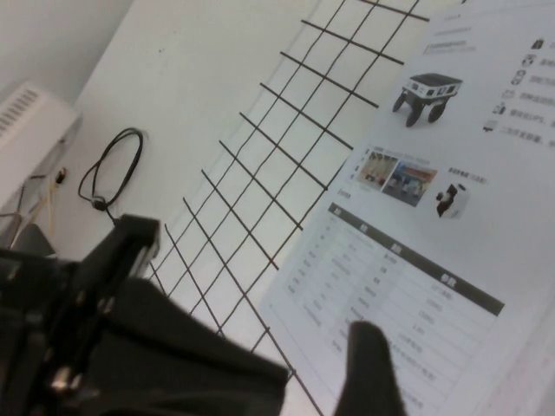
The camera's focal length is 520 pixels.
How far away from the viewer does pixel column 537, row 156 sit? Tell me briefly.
Estimated at 0.304 m.
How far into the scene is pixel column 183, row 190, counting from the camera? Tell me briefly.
I'd say 0.634 m.
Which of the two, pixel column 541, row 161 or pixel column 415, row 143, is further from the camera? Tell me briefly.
Pixel column 415, row 143 is further.
